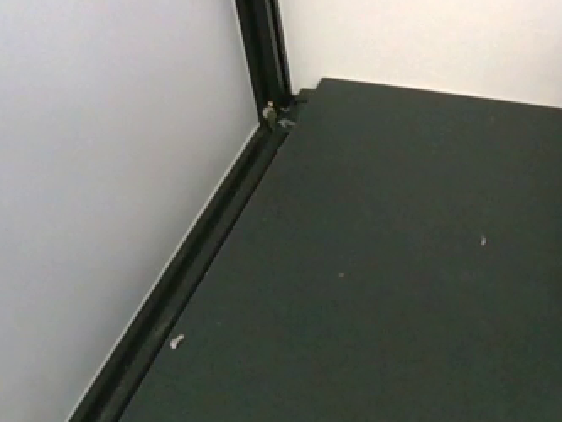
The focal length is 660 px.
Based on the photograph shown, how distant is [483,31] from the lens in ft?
1.828

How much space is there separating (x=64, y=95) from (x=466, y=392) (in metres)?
0.304

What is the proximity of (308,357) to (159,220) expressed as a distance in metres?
0.185

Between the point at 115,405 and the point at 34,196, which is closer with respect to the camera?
the point at 34,196

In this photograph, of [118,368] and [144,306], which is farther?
[144,306]

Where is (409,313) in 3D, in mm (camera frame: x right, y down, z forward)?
(86, 69, 436)

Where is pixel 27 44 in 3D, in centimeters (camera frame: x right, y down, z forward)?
(-13.9, -9.2, 39.2)

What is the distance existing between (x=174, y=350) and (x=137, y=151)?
15.2 cm

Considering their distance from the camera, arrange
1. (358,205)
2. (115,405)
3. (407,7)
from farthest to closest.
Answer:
(407,7), (358,205), (115,405)

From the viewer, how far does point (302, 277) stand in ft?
1.549

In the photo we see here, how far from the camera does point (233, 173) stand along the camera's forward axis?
63.3 centimetres

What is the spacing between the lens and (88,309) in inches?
18.66

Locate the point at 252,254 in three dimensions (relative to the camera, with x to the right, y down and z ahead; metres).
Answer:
(-0.020, 0.032, 0.496)

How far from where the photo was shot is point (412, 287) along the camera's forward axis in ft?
1.480

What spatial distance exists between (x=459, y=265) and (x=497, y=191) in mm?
86

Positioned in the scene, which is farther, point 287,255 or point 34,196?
point 287,255

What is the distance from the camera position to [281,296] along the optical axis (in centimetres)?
46.3

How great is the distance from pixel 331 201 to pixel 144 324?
17.2 centimetres

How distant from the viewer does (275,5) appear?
61.5 cm

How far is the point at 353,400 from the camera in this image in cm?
39.4

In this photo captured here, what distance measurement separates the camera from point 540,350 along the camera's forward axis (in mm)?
399

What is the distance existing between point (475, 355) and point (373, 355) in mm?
64

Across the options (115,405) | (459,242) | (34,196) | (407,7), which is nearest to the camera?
(34,196)
